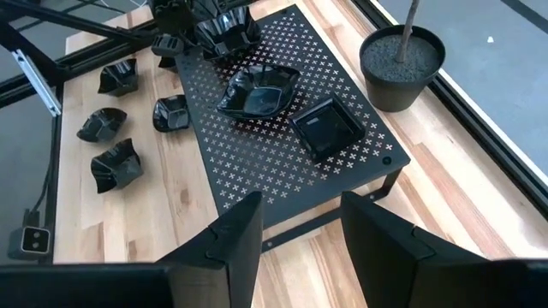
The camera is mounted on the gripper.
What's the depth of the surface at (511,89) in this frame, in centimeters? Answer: 137.5 centimeters
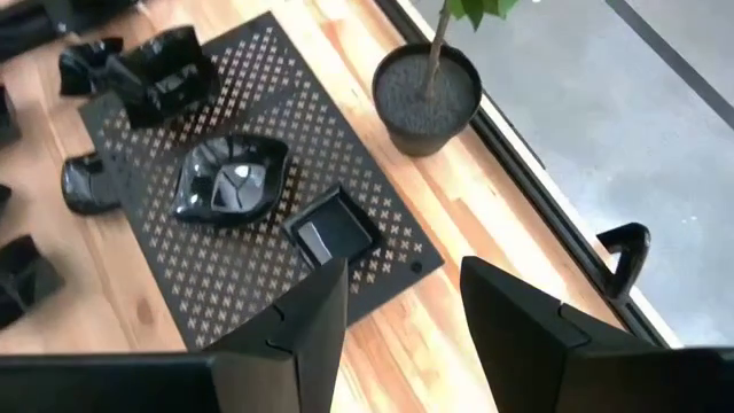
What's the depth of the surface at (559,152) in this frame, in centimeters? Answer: 140.9 centimeters
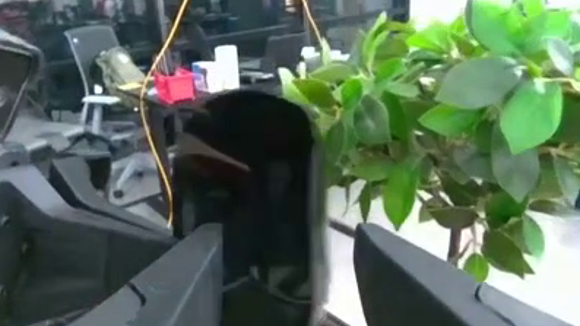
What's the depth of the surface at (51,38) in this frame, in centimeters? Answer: 316.8 centimeters
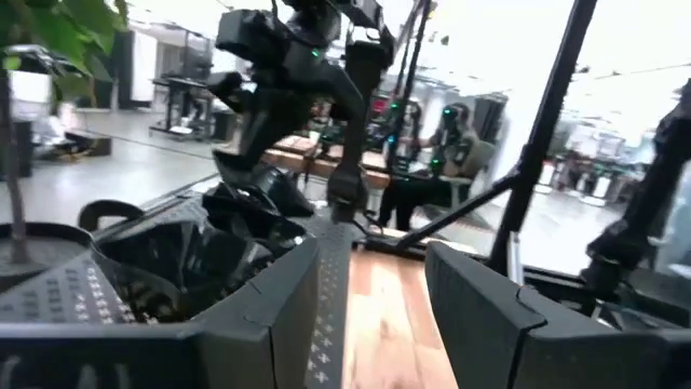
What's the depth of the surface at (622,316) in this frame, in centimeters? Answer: 119.9 centimeters
